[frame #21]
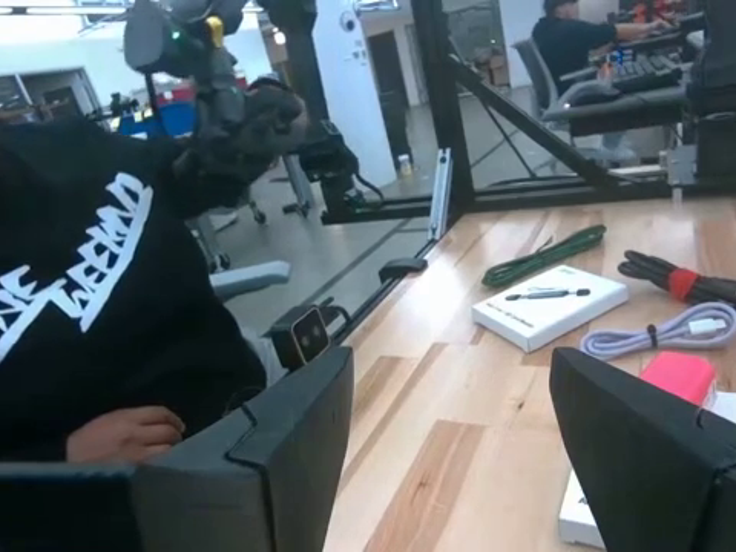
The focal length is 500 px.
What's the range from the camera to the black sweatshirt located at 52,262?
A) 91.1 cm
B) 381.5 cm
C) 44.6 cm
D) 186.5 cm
C) 44.6 cm
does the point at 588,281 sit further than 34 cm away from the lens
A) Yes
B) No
A) Yes
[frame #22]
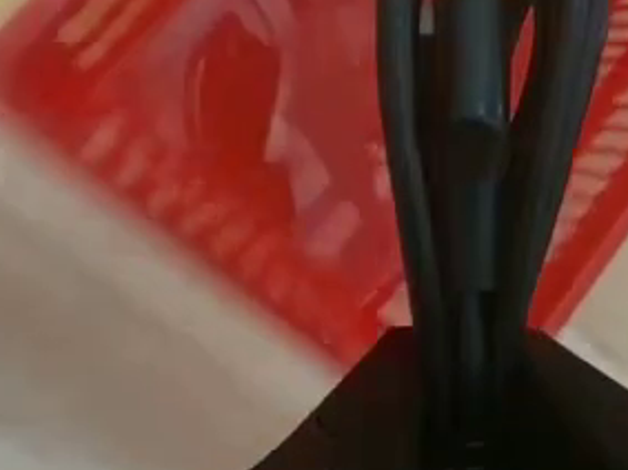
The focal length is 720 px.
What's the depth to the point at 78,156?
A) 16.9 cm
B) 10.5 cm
A) 16.9 cm
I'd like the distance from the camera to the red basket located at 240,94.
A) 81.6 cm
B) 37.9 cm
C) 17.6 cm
C) 17.6 cm
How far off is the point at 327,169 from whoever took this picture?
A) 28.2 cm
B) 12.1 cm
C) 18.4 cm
C) 18.4 cm
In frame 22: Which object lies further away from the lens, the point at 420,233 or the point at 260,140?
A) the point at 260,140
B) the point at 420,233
A) the point at 260,140
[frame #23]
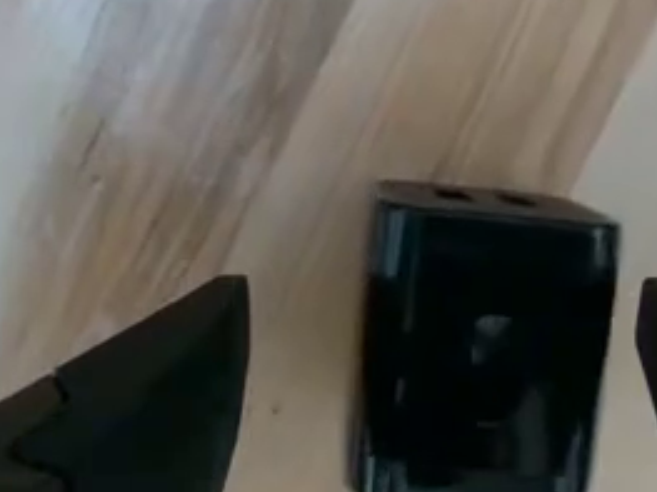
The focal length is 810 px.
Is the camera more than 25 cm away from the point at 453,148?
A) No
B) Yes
A) No
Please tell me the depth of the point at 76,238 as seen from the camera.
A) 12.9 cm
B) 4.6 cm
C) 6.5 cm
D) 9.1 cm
A) 12.9 cm
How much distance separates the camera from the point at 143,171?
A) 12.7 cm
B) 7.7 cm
A) 12.7 cm
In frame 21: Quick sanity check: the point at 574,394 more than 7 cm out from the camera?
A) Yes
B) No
A) Yes
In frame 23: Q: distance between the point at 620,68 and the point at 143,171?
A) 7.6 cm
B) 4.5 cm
A) 7.6 cm
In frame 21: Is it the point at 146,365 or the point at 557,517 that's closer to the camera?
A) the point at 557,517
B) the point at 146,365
A) the point at 557,517
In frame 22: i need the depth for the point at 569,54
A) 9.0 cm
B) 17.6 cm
A) 9.0 cm
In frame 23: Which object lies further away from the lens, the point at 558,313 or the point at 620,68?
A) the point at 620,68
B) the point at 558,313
A) the point at 620,68
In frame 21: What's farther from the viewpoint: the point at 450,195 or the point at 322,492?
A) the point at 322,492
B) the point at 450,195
B) the point at 450,195
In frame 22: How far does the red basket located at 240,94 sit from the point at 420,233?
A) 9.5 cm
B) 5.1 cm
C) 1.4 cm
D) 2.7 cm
A) 9.5 cm
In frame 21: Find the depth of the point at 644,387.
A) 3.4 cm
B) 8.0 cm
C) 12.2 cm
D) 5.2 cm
B) 8.0 cm
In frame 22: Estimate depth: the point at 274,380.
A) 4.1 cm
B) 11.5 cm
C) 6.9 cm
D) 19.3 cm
D) 19.3 cm
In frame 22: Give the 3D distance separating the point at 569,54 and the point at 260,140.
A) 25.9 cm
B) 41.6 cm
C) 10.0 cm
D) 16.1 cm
C) 10.0 cm
